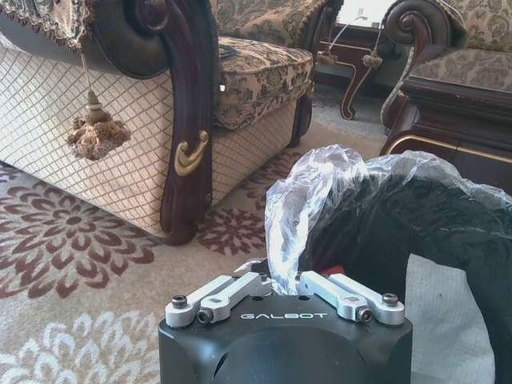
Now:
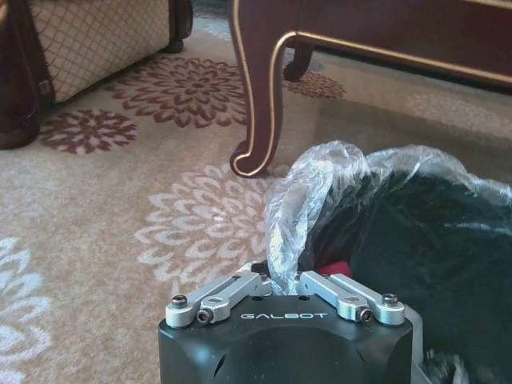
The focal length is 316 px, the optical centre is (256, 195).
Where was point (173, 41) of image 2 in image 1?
[293, 139]
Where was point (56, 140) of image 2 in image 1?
[209, 239]
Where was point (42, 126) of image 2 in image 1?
[198, 225]
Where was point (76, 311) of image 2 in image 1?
out of view
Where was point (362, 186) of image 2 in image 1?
moved
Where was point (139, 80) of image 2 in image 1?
[266, 178]
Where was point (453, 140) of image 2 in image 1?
out of view
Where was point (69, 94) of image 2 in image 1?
[219, 199]
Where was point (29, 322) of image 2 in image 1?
out of view
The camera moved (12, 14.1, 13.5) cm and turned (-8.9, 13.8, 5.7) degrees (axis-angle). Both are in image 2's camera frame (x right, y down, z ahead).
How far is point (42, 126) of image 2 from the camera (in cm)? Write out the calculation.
Same point in image 1: (198, 225)
Lens distortion: small
Corrected for the turn = (198, 225) rotated by (8.9, -13.8, -5.7) degrees = (116, 186)
Disparity in x = 116 - 42 = 74 px
Pixels from centre = 116 - 256 = -140 px
Depth = (focal length · move right - pixels from centre · move ahead) / disparity = (316 · 12 - (-140) · 13.5) / 74 = (3792 - (-1890)) / 74 = 5682 / 74 = 76.8 cm
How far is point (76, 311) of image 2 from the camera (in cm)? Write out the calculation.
Same point in image 1: out of view, so can't triangulate
Depth ≈ 43.2 cm
